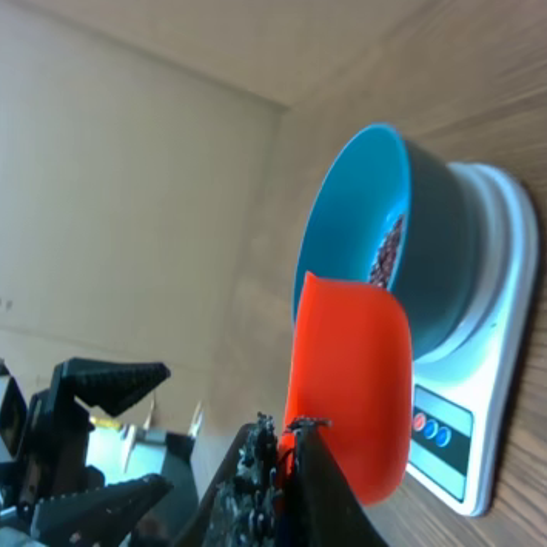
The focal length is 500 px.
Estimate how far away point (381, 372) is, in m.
0.122
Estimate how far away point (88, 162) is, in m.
1.027
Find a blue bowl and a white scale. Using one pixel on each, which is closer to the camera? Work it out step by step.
Blue bowl: pixel (387, 182), depth ≈ 37.8 cm
White scale: pixel (463, 372), depth ≈ 30.9 cm
Comparison: 30.9 < 37.8
Closer to the camera: white scale
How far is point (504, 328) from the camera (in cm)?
28.8
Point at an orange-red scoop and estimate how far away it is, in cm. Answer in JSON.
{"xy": [350, 356], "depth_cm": 12.3}
